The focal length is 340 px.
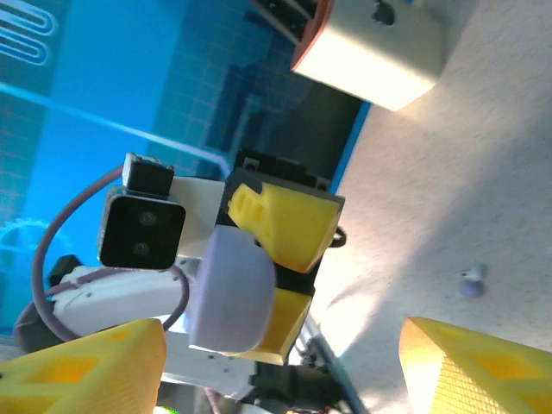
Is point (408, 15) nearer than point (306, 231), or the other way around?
point (306, 231)

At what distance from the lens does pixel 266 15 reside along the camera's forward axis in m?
0.549

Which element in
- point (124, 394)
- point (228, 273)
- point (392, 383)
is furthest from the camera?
point (392, 383)

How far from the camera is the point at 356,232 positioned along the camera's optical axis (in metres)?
0.610

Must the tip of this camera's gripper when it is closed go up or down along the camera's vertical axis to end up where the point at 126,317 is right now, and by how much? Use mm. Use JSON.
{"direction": "down", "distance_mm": 72}

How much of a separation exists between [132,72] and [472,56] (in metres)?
0.586

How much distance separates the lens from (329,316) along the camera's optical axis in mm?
613

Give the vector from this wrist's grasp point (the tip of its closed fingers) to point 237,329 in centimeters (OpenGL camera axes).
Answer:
(-1.4, -0.4, -1.6)

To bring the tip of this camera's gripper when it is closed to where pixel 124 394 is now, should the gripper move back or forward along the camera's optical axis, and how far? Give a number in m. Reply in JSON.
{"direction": "back", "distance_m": 0.022}

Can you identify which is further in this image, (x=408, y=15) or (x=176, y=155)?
(x=176, y=155)

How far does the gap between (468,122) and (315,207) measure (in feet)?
1.286

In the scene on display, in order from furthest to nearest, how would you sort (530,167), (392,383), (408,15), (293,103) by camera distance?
(293,103) → (408,15) → (392,383) → (530,167)

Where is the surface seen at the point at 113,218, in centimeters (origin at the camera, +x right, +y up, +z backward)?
(-8.5, -0.4, -17.4)

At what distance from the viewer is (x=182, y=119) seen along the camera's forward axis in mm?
694

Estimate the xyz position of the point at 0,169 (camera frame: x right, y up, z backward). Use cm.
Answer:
(-53.5, 7.9, -64.5)

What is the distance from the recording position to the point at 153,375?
85 mm

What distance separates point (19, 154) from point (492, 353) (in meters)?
0.803

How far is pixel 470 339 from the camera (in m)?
0.075

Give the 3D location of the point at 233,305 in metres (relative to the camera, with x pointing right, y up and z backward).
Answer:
(-0.014, -0.031, -0.108)

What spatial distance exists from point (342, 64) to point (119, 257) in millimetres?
452

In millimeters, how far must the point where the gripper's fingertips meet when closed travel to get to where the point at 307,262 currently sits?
38

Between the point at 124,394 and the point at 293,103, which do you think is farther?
the point at 293,103

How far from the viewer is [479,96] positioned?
16.78 inches

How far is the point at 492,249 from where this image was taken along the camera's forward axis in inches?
13.68

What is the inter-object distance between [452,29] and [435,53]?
50 millimetres

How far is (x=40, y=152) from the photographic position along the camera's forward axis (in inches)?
25.68

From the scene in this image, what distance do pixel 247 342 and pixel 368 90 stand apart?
1.766 ft
